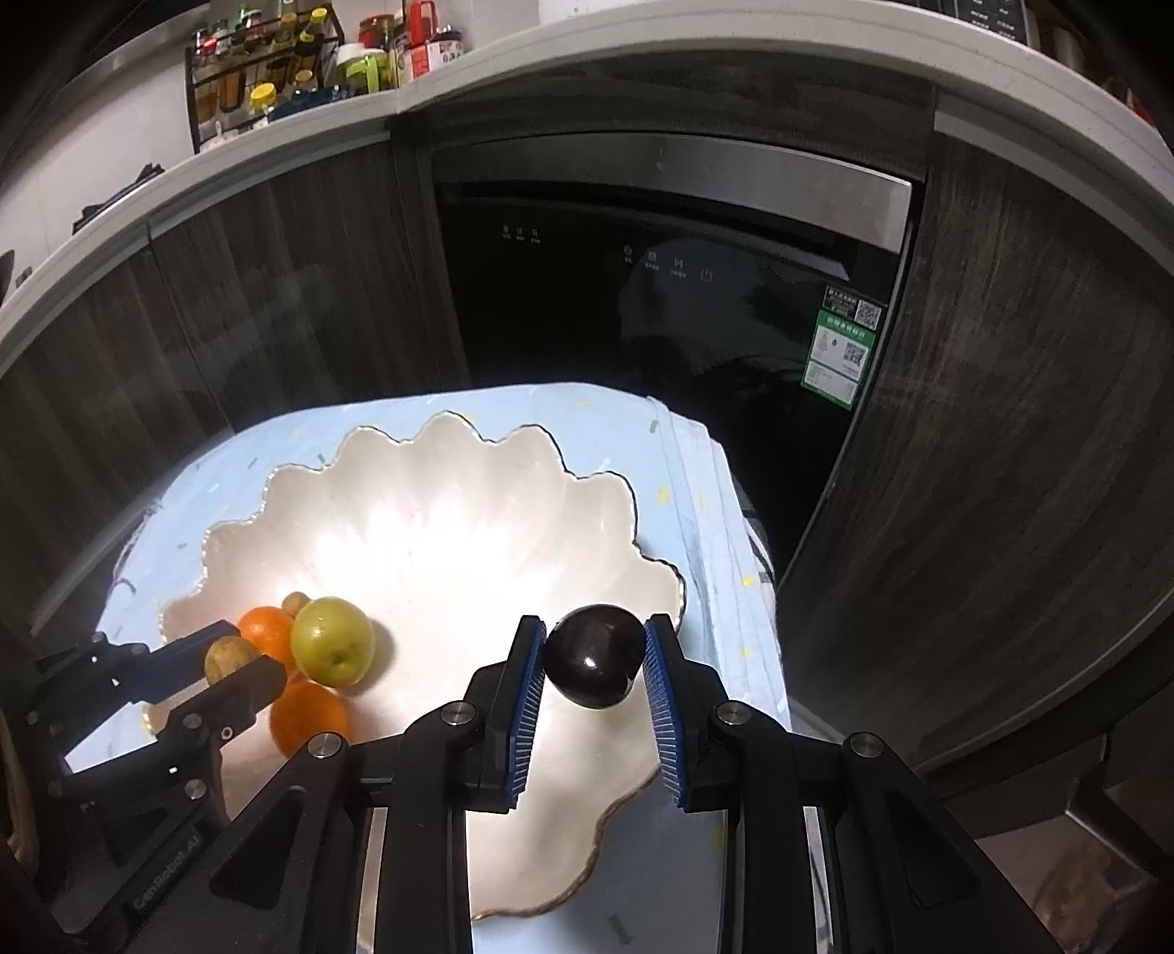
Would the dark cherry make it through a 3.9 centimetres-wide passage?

yes

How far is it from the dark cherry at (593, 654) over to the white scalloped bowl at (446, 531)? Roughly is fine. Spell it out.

nineteen centimetres

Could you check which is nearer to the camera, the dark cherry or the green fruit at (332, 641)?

the dark cherry

